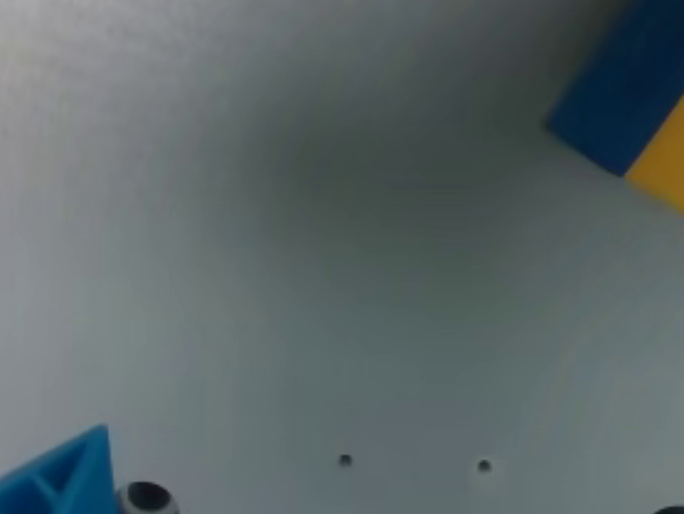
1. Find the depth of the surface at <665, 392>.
14.7 in from the camera.
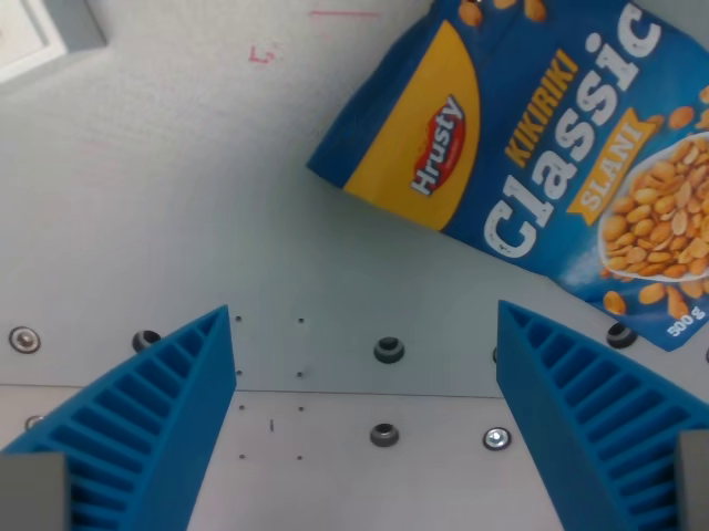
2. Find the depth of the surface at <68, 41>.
11.4 in from the camera.
